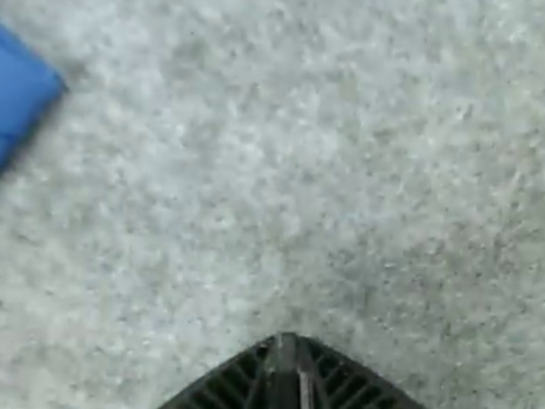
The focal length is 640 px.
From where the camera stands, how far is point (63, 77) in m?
0.105

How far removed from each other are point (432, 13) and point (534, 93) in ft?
0.073

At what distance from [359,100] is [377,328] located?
0.042 metres

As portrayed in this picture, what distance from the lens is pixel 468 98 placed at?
0.107 metres

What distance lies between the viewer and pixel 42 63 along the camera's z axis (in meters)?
0.101

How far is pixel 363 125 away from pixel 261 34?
2.2cm

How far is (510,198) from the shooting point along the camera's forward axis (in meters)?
0.111

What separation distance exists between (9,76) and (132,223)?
0.096 feet

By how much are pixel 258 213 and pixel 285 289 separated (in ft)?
0.049

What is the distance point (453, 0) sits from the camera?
4.05 inches

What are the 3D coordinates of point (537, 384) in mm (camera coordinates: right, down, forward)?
(52, 35, 120)

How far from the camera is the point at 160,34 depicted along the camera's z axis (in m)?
0.104

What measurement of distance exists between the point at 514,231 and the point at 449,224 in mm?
12

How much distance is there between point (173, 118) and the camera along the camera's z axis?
0.107 metres

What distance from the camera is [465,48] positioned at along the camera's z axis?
10.5cm

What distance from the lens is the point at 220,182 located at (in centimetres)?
11.0

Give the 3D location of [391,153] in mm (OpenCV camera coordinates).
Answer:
(20, -9, 109)

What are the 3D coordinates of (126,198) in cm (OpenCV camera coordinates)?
(-2.4, -0.1, 11.0)
